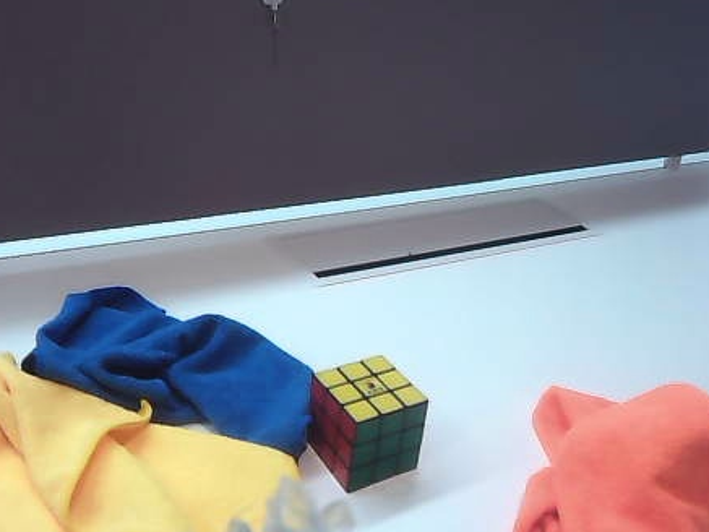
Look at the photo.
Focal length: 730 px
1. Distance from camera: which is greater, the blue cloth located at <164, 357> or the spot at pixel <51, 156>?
The spot at pixel <51, 156>.
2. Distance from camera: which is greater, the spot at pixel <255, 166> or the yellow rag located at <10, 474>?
The spot at pixel <255, 166>.
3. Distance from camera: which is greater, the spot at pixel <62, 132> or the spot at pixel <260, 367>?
The spot at pixel <62, 132>.
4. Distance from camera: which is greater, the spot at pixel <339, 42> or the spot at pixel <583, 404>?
The spot at pixel <339, 42>.
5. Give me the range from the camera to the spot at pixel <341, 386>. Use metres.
0.480 m.
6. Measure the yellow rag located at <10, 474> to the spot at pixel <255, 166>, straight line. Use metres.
0.418 m.
